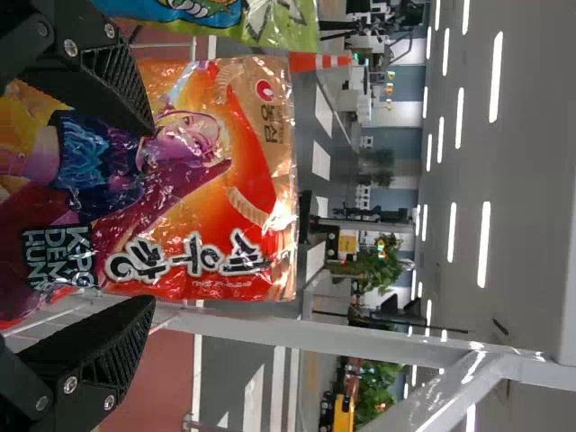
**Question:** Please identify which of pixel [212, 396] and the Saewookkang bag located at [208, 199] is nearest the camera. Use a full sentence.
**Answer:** From the camera's viewpoint, the closer of pixel [212, 396] and the Saewookkang bag located at [208, 199] is the Saewookkang bag located at [208, 199].

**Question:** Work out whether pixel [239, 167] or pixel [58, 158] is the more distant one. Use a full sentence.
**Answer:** Comparing how far pixel [239, 167] and pixel [58, 158] are from the camera, the farther is pixel [239, 167].

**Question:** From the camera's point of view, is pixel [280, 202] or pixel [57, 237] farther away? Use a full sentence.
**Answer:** Between pixel [57, 237] and pixel [280, 202], the greater distance from the camera belongs to pixel [280, 202].

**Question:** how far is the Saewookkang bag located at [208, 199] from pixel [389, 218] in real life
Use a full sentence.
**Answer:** The actual distance between pixel [389, 218] and the Saewookkang bag located at [208, 199] is close to 406.2 cm.

